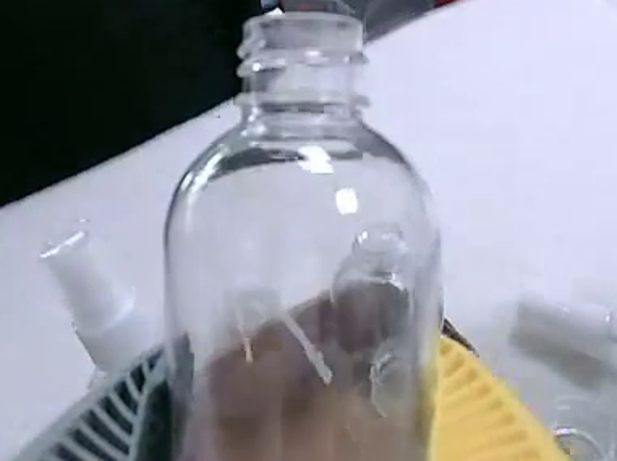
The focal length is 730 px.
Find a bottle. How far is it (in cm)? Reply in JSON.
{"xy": [303, 293], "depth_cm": 9.6}
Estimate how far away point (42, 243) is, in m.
0.424
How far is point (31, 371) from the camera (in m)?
0.365
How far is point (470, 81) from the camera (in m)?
0.456
